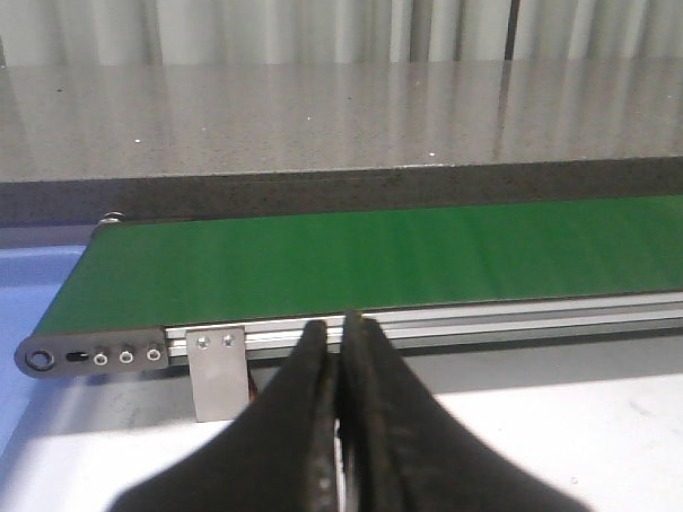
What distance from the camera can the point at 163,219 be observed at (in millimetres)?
487

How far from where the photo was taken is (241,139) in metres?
0.593

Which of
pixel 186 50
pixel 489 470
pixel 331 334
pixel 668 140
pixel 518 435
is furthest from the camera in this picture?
pixel 186 50

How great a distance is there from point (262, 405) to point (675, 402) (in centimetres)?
37.7

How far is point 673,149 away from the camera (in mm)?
554

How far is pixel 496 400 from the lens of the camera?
14.60 inches

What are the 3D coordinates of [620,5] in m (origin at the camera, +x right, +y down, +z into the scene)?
(0.576, -0.519, 1.130)

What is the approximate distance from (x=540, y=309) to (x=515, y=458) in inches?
3.56

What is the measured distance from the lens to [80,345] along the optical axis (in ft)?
1.046

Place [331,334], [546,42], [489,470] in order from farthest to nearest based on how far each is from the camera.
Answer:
[546,42] > [331,334] > [489,470]

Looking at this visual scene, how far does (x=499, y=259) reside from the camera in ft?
1.305

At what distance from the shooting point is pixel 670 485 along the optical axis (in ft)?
1.027

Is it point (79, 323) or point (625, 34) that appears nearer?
point (79, 323)

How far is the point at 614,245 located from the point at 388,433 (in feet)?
1.307

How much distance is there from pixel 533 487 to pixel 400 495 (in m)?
0.014

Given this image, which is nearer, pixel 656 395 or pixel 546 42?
pixel 656 395

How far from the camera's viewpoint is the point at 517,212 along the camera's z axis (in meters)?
0.472

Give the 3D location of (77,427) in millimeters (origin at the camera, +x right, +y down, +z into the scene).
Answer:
(-163, 106, 351)

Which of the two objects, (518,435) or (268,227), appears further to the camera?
(268,227)

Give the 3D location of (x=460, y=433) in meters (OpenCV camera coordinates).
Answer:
(0.015, 0.023, 0.072)

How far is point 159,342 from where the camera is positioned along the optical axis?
1.061ft

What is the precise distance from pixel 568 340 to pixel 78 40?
1.019 meters

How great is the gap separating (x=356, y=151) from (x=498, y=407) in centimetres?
28.7
